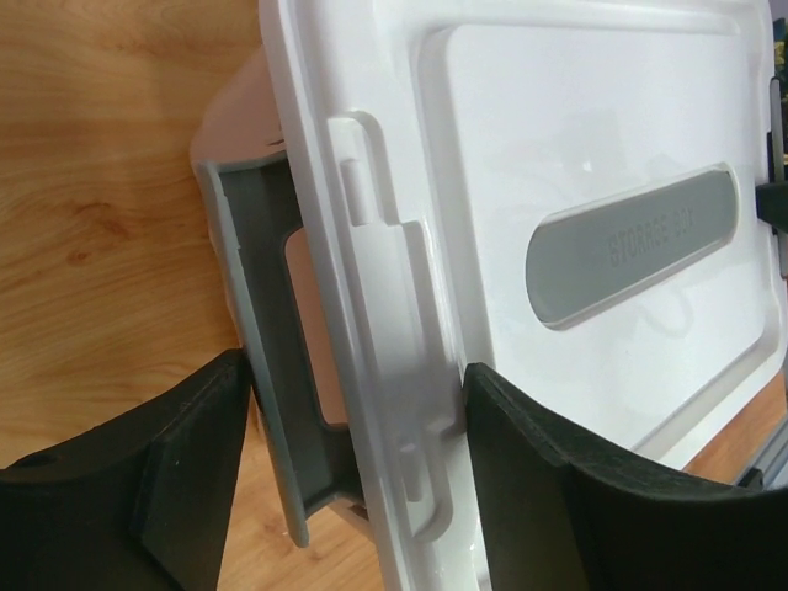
Project the fingertip-to-white lid vector onto the approach axis: how long is it, in cm? Round it. Leave out the unit.

5

For the next grasp on the white lid, shift left or shift right?

right

